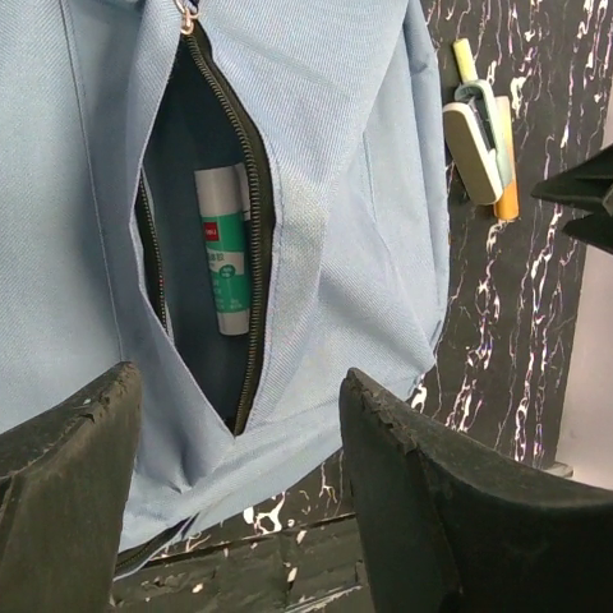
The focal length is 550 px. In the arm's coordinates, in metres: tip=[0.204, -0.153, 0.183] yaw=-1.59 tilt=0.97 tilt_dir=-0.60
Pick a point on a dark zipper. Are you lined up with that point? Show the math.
Dark zipper: pixel (146, 224)
Where the gripper would land if lowered straight down: (75, 329)
Offset right in the picture ≈ 0.013 m
Offset up in the picture ≈ 0.043 m
Picture right, in the arm's axes = (cos(yaw), sin(yaw)) = (cos(-1.59), sin(-1.59)) = (-0.019, -1.000)
Picture up, in the arm's axes = (-sin(yaw), cos(yaw)) = (1.000, -0.019)
Move = offset right × picture right + offset up × picture up = 0.013 × (-0.019, -1.000) + 0.043 × (1.000, -0.019) = (0.043, -0.014) m
Goal = tip + move = (0.204, -0.153) + (0.043, -0.014) = (0.247, -0.167) m
Distance to move = √(0.043² + (-0.014)²) = 0.045 m
Lined up (within 0.02 m)? 0.045 ≥ 0.02, so no
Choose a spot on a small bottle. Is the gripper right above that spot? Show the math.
Small bottle: pixel (217, 179)
Where the gripper would land if lowered straight down: (75, 329)
Offset right in the picture ≈ 0.062 m
Offset up in the picture ≈ 0.066 m
Picture right, in the arm's axes = (cos(yaw), sin(yaw)) = (cos(-1.59), sin(-1.59)) = (-0.019, -1.000)
Picture up, in the arm's axes = (-sin(yaw), cos(yaw)) = (1.000, -0.019)
Move = offset right × picture right + offset up × picture up = 0.062 × (-0.019, -1.000) + 0.066 × (1.000, -0.019) = (0.065, -0.063) m
Goal = tip + move = (0.204, -0.153) + (0.065, -0.063) = (0.269, -0.216) m
Distance to move = √(0.065² + (-0.063)²) = 0.091 m
Lined up (within 0.02 m)? 0.091 ≥ 0.02, so no
